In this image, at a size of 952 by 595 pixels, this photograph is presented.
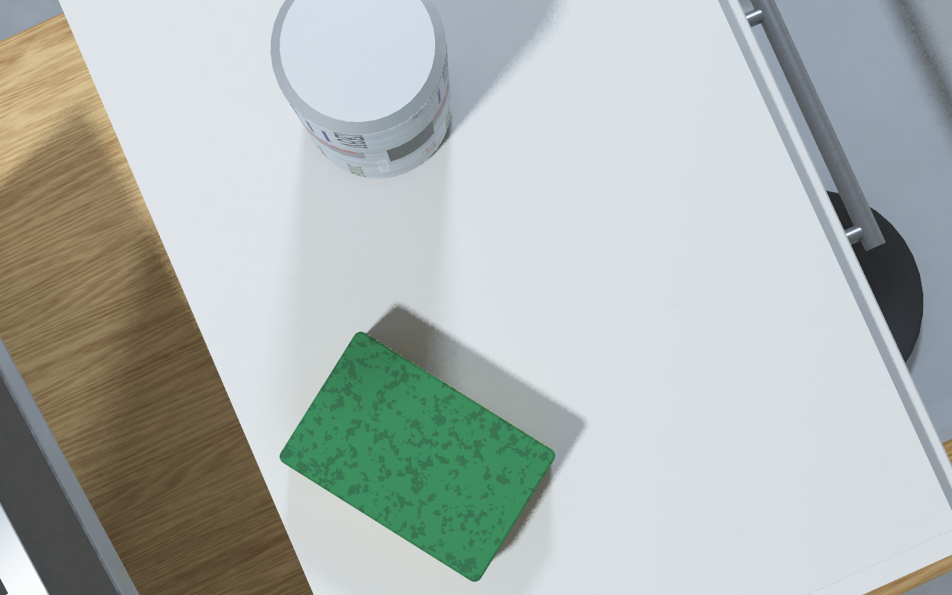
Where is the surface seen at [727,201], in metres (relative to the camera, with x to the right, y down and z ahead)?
(0.114, -0.043, 0.682)

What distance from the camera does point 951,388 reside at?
0.986m

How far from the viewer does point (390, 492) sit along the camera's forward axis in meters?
0.636

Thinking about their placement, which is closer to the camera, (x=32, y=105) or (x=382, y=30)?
(x=382, y=30)

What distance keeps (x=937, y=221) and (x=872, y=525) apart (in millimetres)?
377

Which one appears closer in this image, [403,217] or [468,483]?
[468,483]

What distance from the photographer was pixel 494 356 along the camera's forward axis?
0.677 metres

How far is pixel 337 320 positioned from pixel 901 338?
449 millimetres

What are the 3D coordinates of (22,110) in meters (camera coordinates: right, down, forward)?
(-0.303, -0.125, 1.011)

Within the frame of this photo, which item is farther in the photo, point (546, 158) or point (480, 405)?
point (546, 158)

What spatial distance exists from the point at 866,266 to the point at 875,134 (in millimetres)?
89

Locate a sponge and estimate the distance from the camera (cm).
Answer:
(417, 456), 63.7 cm

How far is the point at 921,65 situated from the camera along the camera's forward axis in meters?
1.000

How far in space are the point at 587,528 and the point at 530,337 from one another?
0.089m

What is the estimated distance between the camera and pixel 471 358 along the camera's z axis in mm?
677

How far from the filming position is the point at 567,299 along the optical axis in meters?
0.679

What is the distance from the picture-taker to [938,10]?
954mm

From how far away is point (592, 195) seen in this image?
0.682 metres
